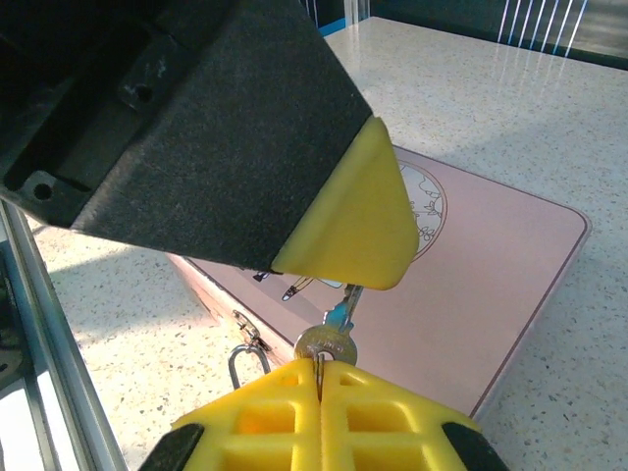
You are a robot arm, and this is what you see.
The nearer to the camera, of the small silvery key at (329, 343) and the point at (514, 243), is the small silvery key at (329, 343).
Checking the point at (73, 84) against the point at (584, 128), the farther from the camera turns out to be the point at (584, 128).
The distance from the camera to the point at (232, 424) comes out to 65 mm.
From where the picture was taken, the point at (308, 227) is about 71 mm away.
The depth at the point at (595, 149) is 402 mm.
